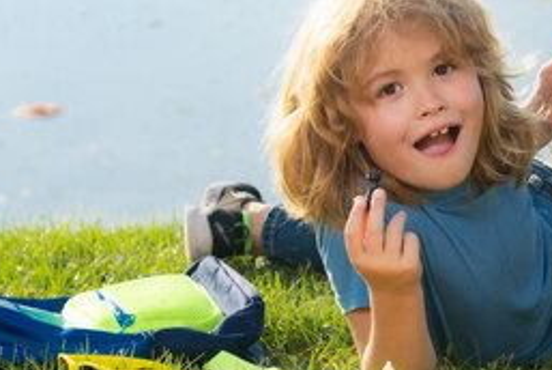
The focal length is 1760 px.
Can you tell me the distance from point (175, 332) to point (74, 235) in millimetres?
1293

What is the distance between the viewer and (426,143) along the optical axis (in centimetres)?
389

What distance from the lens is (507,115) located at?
4021 mm

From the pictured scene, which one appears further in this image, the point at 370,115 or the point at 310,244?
the point at 310,244

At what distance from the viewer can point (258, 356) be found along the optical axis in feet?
13.8

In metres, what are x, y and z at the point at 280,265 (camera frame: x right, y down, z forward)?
(0.01, 0.22, 4.91)

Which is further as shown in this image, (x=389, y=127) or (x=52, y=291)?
(x=52, y=291)

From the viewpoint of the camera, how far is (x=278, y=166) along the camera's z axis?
3.99m

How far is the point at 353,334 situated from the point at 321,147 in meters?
0.49

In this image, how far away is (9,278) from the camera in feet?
16.3

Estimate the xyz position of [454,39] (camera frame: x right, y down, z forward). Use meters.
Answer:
(0.39, -0.32, 3.82)

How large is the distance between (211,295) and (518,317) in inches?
33.1

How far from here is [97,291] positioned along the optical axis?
447 centimetres

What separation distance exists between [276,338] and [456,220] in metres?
0.63

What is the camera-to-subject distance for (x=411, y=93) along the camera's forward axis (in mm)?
3804

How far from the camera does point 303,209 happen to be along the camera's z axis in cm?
398

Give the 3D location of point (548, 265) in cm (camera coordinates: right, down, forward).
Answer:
(64, 19, 412)

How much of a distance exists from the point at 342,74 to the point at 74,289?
1352mm

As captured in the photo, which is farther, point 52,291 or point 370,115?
point 52,291

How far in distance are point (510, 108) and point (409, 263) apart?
0.62m

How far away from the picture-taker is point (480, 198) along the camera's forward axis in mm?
4022
